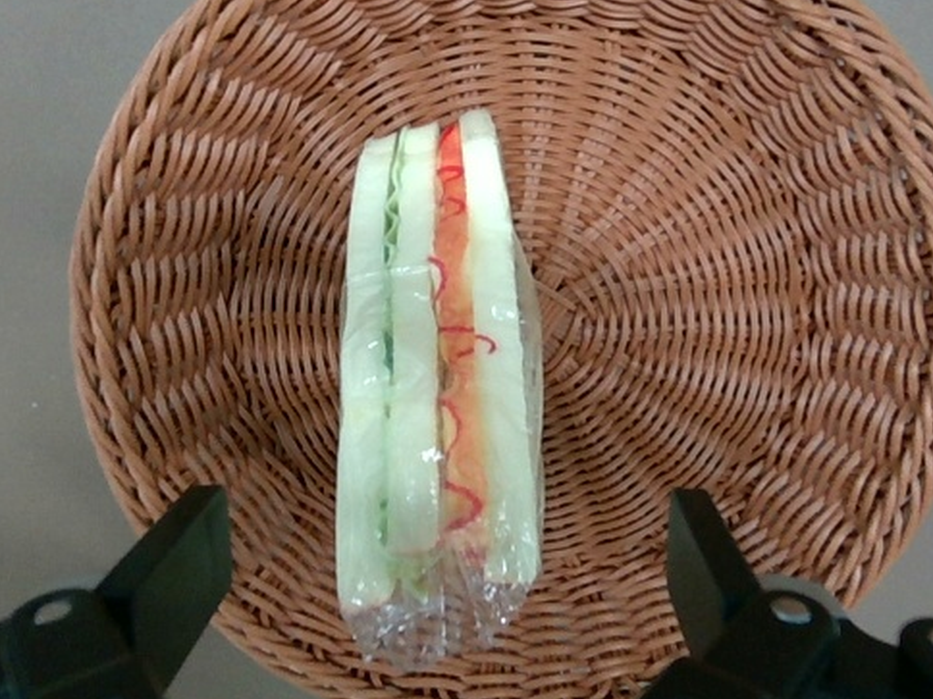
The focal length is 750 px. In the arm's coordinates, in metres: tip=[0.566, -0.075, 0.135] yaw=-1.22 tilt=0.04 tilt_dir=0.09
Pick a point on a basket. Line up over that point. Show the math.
Basket: pixel (754, 289)
Going straight down, the gripper lands at: (459, 463)
Gap right in the picture ≈ 0.106 m
Gap up in the picture ≈ 0.025 m
Picture right, in the arm's axes = (cos(yaw), sin(yaw)) = (cos(-1.22), sin(-1.22)) = (0.344, -0.939)
Picture up, in the arm's axes = (-sin(yaw), cos(yaw)) = (0.939, 0.344)
Move = gap right × picture right + gap up × picture up = 0.106 × (0.344, -0.939) + 0.025 × (0.939, 0.344) = (0.060, -0.091) m
Goal = tip + move = (0.566, -0.075) + (0.060, -0.091) = (0.626, -0.166) m
Length of the move = √(0.060² + (-0.091)²) = 0.109 m
Lined up to begin with (within 0.02 m)? 0.109 ≥ 0.02, so no
